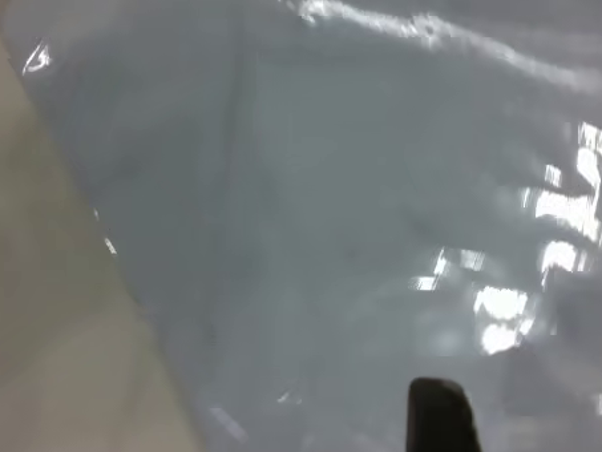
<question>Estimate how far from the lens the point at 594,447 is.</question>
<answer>27 cm</answer>
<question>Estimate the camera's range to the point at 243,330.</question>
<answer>31 cm</answer>
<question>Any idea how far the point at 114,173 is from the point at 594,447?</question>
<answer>21 cm</answer>
